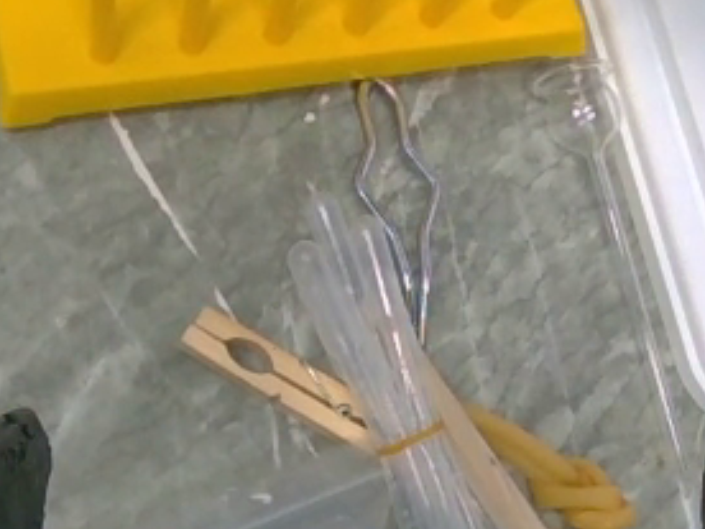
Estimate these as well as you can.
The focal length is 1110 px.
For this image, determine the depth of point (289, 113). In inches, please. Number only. 17.2
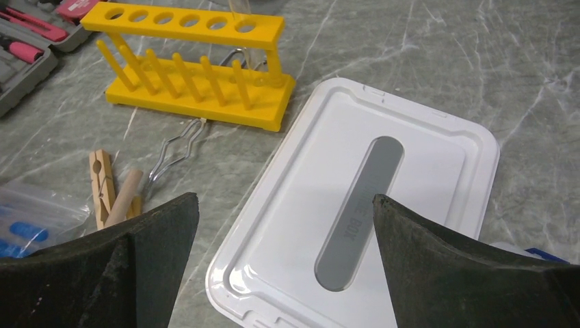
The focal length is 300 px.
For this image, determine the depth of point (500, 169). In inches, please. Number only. 12.4
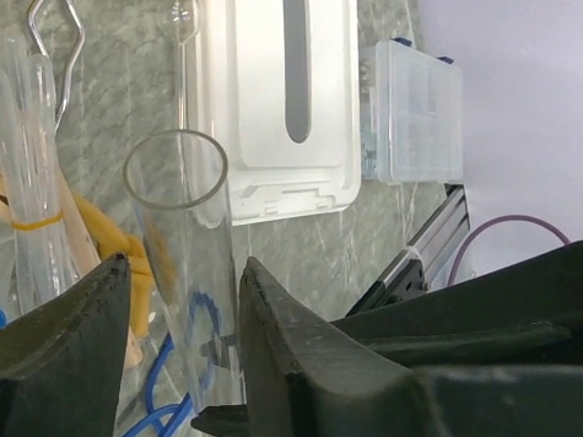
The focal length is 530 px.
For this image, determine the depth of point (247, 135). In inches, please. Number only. 15.2
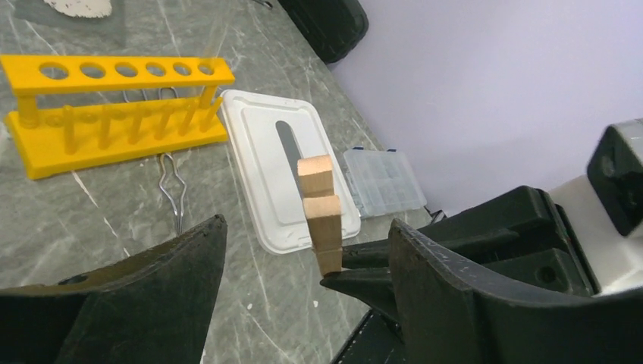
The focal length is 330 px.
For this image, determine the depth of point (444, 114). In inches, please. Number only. 29.6
